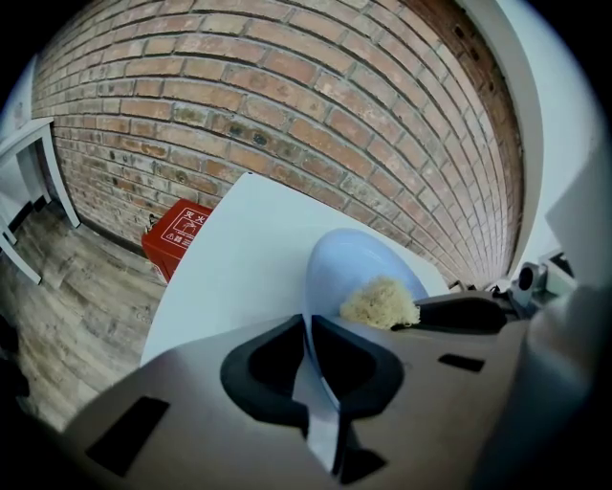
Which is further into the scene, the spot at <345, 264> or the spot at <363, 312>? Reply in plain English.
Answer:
Of the spot at <345, 264> and the spot at <363, 312>, the one sitting further away is the spot at <345, 264>.
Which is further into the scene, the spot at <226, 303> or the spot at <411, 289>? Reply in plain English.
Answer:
Of the spot at <226, 303> and the spot at <411, 289>, the one sitting further away is the spot at <411, 289>.
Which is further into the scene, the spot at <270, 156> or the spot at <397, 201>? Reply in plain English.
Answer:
Of the spot at <270, 156> and the spot at <397, 201>, the one sitting further away is the spot at <397, 201>.
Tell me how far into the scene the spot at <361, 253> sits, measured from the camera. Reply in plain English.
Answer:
From the viewpoint of this photo, the spot at <361, 253> is 0.205 m away.
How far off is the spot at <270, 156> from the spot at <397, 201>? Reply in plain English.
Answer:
The 3D distance between the spot at <397, 201> and the spot at <270, 156> comes to 0.407 m.
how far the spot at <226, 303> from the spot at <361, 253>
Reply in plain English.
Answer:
Measured point to point, the spot at <226, 303> and the spot at <361, 253> are 0.182 m apart.
